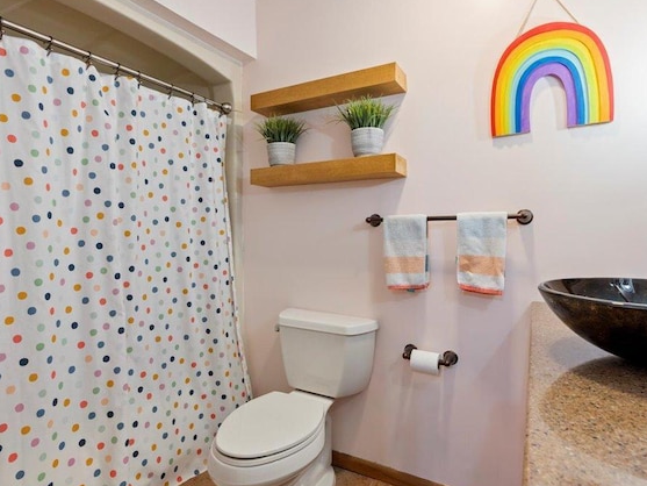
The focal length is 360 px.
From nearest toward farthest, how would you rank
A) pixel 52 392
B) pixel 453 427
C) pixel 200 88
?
1. pixel 52 392
2. pixel 453 427
3. pixel 200 88

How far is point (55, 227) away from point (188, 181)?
2.02 ft

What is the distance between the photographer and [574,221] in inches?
51.8

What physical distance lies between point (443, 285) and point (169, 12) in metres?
1.69

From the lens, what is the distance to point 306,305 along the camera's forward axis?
6.15 ft

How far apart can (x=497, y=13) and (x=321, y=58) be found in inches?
31.7

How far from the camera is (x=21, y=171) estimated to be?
3.92ft

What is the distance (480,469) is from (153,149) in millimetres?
1976

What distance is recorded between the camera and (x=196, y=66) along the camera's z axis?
1.87m

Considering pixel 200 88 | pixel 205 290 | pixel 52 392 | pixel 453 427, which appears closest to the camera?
pixel 52 392

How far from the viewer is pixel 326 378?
1.65 meters

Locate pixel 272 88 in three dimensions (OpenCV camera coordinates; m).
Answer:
(-0.28, -0.84, 1.94)

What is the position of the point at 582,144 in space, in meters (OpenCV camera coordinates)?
(0.95, -0.36, 1.30)

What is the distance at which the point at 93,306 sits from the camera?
1390mm

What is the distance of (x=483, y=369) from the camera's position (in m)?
1.48

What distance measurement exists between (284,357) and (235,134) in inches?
48.9

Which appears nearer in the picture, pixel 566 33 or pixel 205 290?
pixel 566 33

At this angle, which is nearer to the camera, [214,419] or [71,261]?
[71,261]

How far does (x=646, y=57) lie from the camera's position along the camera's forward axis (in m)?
1.21

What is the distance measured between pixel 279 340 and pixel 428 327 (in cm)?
81

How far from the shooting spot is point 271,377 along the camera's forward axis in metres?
2.02

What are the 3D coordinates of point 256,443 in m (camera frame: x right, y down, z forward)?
(-0.23, 0.70, 1.27)
